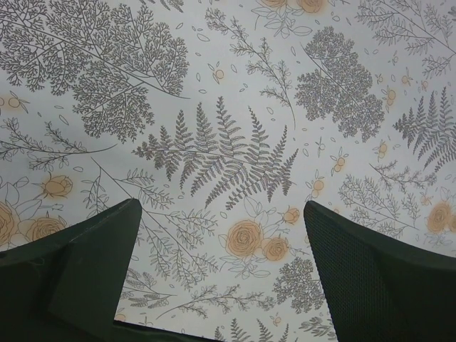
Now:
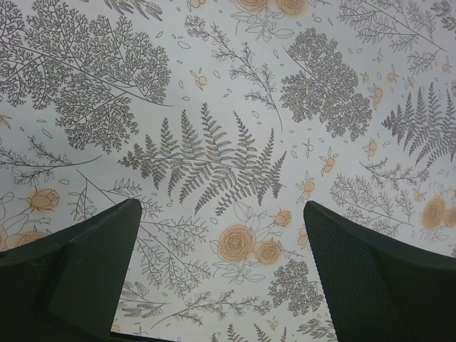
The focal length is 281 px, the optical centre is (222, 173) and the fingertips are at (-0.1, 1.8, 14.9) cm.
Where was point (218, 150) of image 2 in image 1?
[231, 145]
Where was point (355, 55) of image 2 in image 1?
[371, 56]
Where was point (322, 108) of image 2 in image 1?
[335, 108]
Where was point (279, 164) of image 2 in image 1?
[290, 162]
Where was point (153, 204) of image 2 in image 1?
[165, 196]
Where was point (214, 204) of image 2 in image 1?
[224, 198]
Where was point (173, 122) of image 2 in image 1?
[188, 114]
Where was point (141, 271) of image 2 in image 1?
[149, 262]
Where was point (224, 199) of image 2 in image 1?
[234, 193]
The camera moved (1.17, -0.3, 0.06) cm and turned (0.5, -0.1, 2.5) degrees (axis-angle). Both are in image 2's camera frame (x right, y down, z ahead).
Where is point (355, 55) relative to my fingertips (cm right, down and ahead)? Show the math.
Match in image 1: (371, 56)
Lens distortion: small
With the camera's turn undone = (371, 56) rotated by (-0.5, 0.1, -2.5) degrees = (366, 52)
Parallax in x = 366 − 355 = 11 px
Pixels from centre = 366 − 222 = 144 px
Depth = (focal length × move right − pixels from centre × move ahead) / parallax = (281 × 1.17 − 144 × 0.06) / 11 = (328.77 − 8.64) / 11 = 320.13 / 11 = 29.1 cm
Right of the camera ≈ 14.0 cm
Down from the camera ≈ -12.4 cm
Offset = (right, down, depth) − fingertips = (14.0, -12.4, 29.1) − (-0.1, 1.8, 14.9) = (14.1, -14.2, 14.2) cm
Between the fingers? no
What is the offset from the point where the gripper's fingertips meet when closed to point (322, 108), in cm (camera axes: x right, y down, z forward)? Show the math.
Match in image 1: (335, 108)
Lens distortion: small, but the point shifts too little to triangulate reliably
Depth ≈ 28.7 cm
Right of the camera = (x − centre x) × depth / focal length = (322 − 222) × 28.7 / 281 = 10.2 cm
Down from the camera = (y − centre y) × depth / focal length = (108 − 173) × 28.7 / 281 = -6.6 cm
Offset = (right, down, depth) − fingertips = (10.2, -6.6, 28.7) − (-0.1, 1.8, 14.9) = (10.3, -8.4, 13.8) cm
Between the fingers? no
